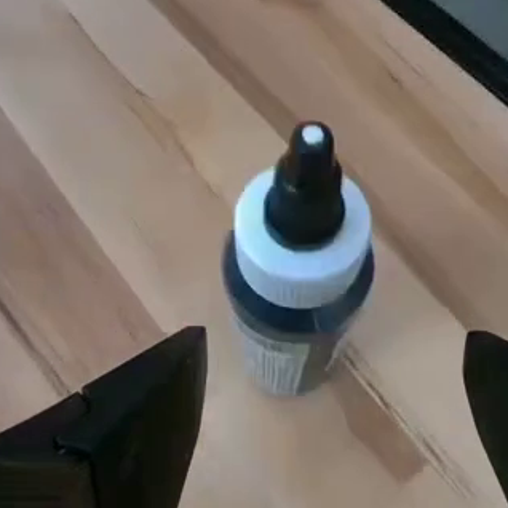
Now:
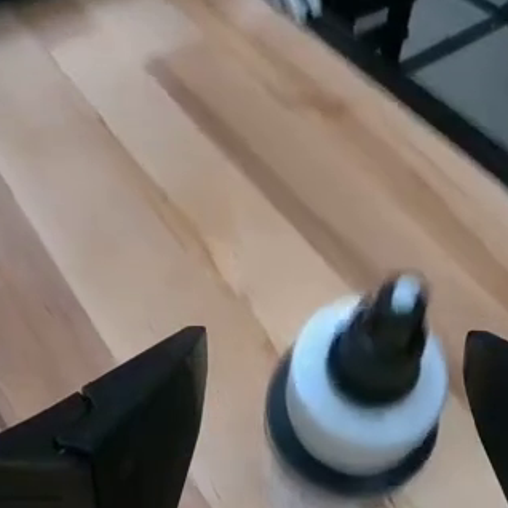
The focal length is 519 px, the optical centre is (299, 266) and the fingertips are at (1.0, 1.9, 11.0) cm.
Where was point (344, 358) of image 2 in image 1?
[275, 205]
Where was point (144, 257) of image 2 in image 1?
[125, 156]
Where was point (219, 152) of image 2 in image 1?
[193, 47]
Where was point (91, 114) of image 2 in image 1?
[64, 13]
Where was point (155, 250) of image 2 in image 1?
[135, 148]
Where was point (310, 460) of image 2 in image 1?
[262, 303]
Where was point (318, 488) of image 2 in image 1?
[274, 331]
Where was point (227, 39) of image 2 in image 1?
out of view
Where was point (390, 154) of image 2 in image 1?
[364, 49]
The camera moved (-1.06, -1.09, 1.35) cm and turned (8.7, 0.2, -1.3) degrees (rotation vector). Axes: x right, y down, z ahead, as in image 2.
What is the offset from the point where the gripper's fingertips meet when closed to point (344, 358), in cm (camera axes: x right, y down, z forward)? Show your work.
Same point in image 1: (275, 205)
Lens distortion: small
With the camera's turn undone = (275, 205) rotated by (-8.7, -0.2, 1.3) degrees = (274, 284)
Disparity in y = 284 − 358 = -74 px
Pixels from centre = 284 − 266 = 18 px
Depth = (focal length × move down − pixels from centre × move ahead) ÷ disparity = (519 × (-1.09) − 18 × 1.35) ÷ (-74) = (-565.71 − 24.3) ÷ (-74) = -590.01 ÷ (-74) = 8.0 cm
Right of the camera = (x − centre x) × depth ÷ focal length = (344 − 299) × 8.0 ÷ 519 = 0.7 cm
Down from the camera = (y − centre y) × depth ÷ focal length = (358 − 266) × 8.0 ÷ 519 = 1.4 cm
Offset = (right, down, depth) − fingertips = (0.7, 1.4, 8.0) − (1.0, 1.9, 11.0) = (-0.3, -0.5, -3.0) cm
Between the fingers? maybe
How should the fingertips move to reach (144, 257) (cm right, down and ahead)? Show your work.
Same point in image 1: (125, 156)
Lens distortion: small
With the camera's turn undone = (125, 156) rotated by (-8.7, -0.2, 1.3) degrees = (128, 232)
Disparity in y = 232 − 257 = -25 px
Pixels from centre = 232 − 266 = -34 px
Depth = (focal length × move down − pixels from centre × move ahead) ÷ disparity = (519 × (-1.09) − (-34) × 1.35) ÷ (-25) = (-565.71 − (-45.9)) ÷ (-25) = -519.81 ÷ (-25) = 20.8 cm
Right of the camera = (x − centre x) × depth ÷ focal length = (144 − 299) × 20.8 ÷ 519 = -6.2 cm
Down from the camera = (y − centre y) × depth ÷ focal length = (257 − 266) × 20.8 ÷ 519 = -0.4 cm
Offset = (right, down, depth) − fingertips = (-6.2, -0.4, 20.8) − (1.0, 1.9, 11.0) = (-7.2, -2.3, 9.8) cm
Between the fingers? no
